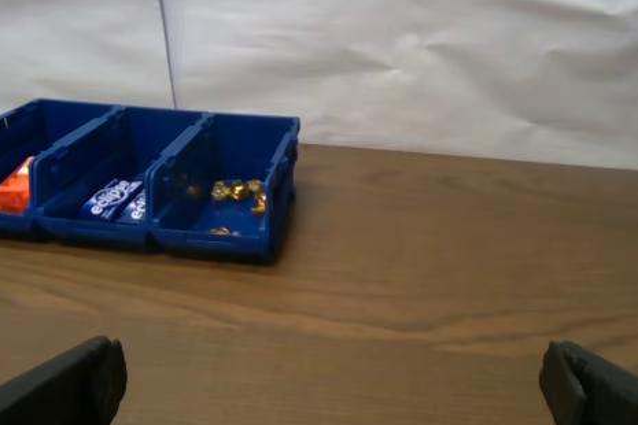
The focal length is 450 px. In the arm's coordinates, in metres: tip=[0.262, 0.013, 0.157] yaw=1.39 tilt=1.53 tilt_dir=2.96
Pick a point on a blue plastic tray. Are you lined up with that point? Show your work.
Blue plastic tray: pixel (95, 144)
Spot straight below the gripper: below the picture
Error right in the picture ≈ -0.238 m
Error up in the picture ≈ 0.327 m
Picture right, in the arm's axes = (cos(yaw), sin(yaw)) = (cos(1.39), sin(1.39)) = (0.180, 0.984)
Picture up, in the arm's axes = (-sin(yaw), cos(yaw)) = (-0.984, 0.180)
Move = error right × picture right + error up × picture up = -0.238 × (0.180, 0.984) + 0.327 × (-0.984, 0.180) = (-0.365, -0.175) m
New position = tip + move = (0.262, 0.013) + (-0.365, -0.175) = (-0.103, -0.162) m
Distance to move = √((-0.365)² + (-0.175)²) = 0.405 m
Lined up (within 0.02 m)? 0.405 ≥ 0.02, so no
